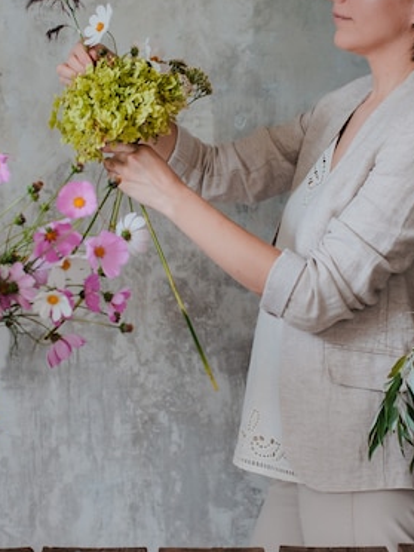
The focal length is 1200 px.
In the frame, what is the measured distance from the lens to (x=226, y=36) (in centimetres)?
300

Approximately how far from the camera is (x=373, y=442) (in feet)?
7.44

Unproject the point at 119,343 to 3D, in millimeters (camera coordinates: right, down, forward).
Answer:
(-225, 173, 3077)

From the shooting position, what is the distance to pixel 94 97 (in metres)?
2.14

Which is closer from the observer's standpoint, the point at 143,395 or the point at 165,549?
the point at 165,549

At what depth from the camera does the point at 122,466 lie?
3.10 meters

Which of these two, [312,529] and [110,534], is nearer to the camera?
[312,529]

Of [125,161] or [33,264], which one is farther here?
[125,161]

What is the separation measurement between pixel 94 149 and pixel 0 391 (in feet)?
3.56

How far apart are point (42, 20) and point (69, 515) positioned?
4.17ft

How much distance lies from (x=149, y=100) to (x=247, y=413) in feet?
2.72

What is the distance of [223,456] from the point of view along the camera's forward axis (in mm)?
3108

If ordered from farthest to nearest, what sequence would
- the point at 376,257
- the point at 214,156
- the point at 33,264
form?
the point at 214,156 > the point at 376,257 > the point at 33,264

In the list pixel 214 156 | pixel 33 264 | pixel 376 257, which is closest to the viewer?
pixel 33 264

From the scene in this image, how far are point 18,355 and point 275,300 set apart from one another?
97 cm

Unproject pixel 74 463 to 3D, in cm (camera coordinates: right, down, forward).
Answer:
(-34, 48, 310)

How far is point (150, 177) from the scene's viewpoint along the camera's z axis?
2.39 metres

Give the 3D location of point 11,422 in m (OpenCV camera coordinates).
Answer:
(-0.51, 0.38, 3.10)

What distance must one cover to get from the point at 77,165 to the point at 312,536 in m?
1.00

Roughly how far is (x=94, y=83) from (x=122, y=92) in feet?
0.18

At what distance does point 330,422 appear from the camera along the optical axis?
7.97 feet

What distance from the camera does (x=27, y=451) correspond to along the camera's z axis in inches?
122

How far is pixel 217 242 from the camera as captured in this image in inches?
94.4
